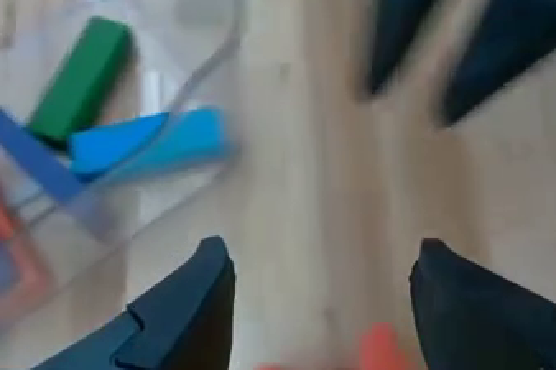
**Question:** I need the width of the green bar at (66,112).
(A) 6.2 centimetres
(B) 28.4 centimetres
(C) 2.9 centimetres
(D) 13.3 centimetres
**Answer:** C

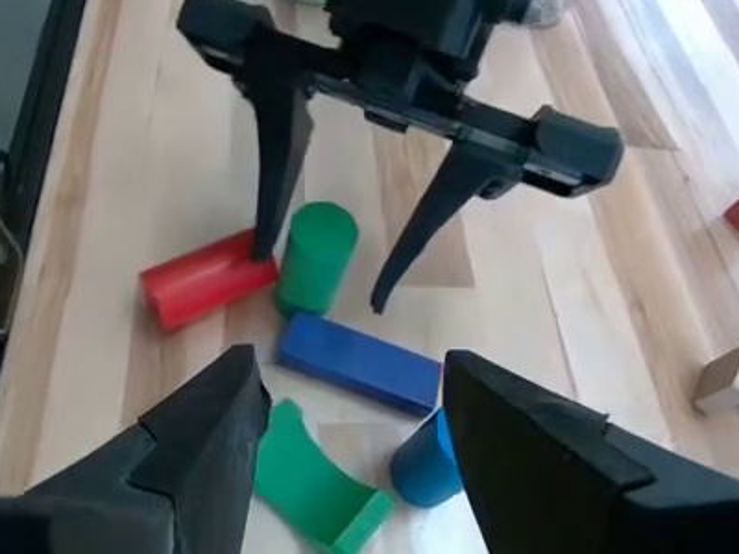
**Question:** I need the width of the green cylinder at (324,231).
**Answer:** 2.7 centimetres.

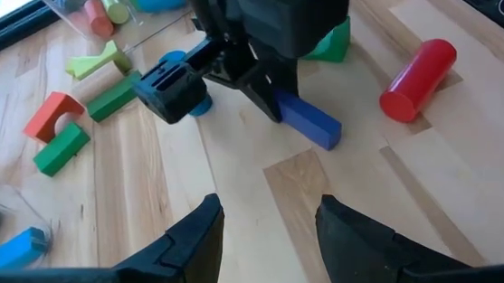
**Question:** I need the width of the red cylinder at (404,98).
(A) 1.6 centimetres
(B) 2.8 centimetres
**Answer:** B

